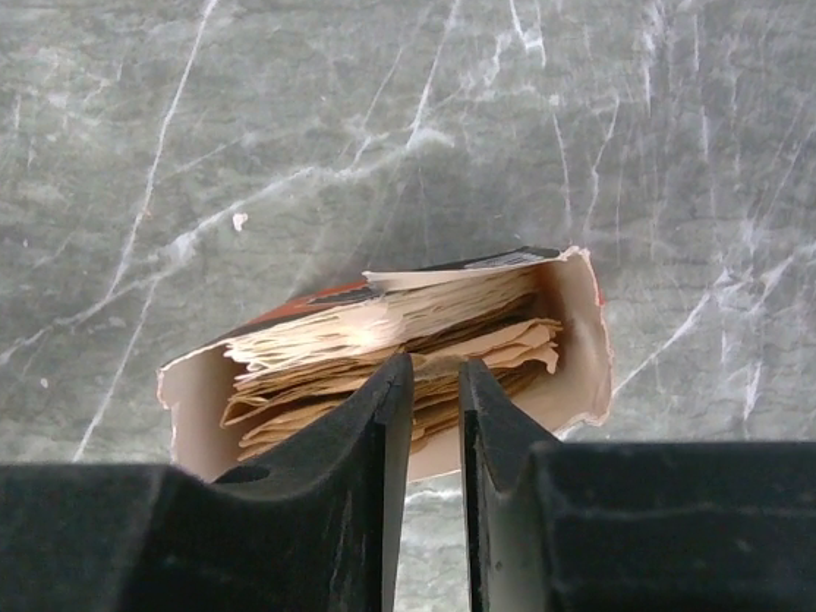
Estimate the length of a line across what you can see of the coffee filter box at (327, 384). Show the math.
Actual size ≈ 14.0 cm
Edge pixels: (169, 409), (608, 342)
Size in pixels = √((608 - 169)² + (409 - 342)²) = 444 px
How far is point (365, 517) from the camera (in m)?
0.074
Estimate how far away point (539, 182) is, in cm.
29.3
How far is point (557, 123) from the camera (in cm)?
29.0
